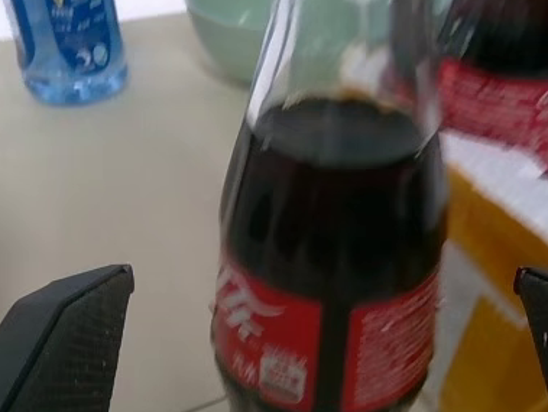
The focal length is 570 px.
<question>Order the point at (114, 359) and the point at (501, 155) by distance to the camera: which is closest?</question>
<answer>point at (114, 359)</answer>
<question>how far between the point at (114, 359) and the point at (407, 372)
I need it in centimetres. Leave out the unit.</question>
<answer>7.1</answer>
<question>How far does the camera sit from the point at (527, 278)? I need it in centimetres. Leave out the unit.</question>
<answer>10.1</answer>
